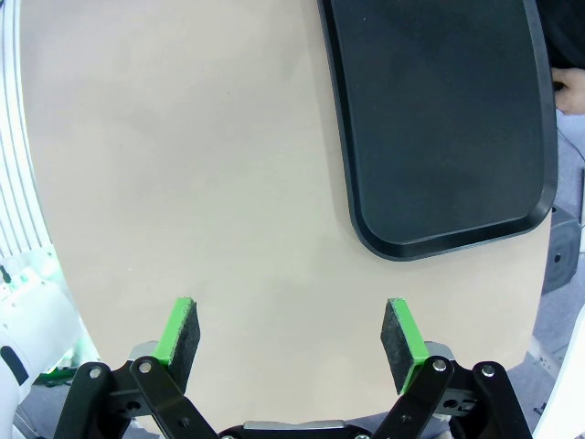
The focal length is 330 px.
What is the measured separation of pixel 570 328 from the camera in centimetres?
156.3

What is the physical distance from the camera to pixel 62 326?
43.3 centimetres

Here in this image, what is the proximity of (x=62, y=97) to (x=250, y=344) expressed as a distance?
13.31 inches

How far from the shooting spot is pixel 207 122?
283mm

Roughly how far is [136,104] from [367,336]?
34.6cm

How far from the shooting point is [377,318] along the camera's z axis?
0.354m

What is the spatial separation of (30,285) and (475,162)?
0.659 m

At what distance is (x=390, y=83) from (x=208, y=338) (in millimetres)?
326

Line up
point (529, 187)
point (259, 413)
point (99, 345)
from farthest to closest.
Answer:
point (259, 413), point (99, 345), point (529, 187)

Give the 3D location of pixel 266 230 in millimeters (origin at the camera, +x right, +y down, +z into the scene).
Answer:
(-26, 3, 316)

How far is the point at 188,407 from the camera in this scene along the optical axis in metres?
0.071

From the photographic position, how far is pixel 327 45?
0.258m

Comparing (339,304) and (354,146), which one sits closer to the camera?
(354,146)

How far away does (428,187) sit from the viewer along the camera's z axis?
31.0 centimetres

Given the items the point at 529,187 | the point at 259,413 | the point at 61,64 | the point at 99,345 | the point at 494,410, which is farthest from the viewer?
the point at 259,413

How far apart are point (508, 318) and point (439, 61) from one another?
34.0cm

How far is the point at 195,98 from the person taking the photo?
275 mm

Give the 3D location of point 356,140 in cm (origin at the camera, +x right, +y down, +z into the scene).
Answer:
(5.8, -8.0, 29.2)

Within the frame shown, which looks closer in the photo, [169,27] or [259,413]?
[169,27]

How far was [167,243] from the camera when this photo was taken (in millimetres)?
314

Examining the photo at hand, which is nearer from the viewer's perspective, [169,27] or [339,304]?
[169,27]

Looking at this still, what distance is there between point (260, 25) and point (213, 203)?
0.566 feet

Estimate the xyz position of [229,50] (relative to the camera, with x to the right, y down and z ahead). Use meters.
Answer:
(-0.057, -0.159, 0.265)
